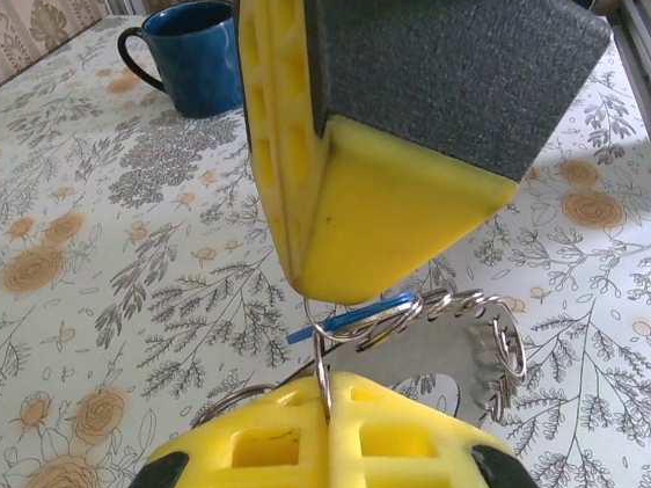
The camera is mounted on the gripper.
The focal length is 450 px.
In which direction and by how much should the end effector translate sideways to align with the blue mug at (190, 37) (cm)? left by 11.6 centimetres
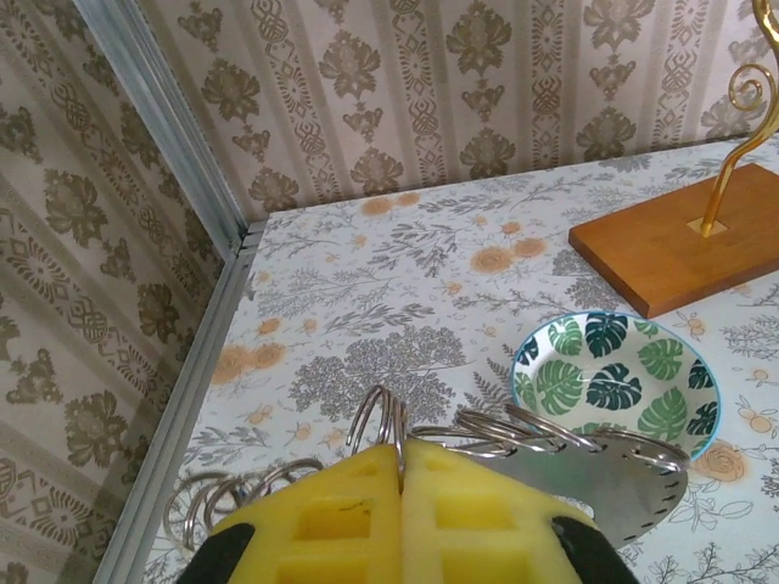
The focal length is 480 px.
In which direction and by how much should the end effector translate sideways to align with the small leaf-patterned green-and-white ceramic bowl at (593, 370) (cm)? right by 14.7 centimetres
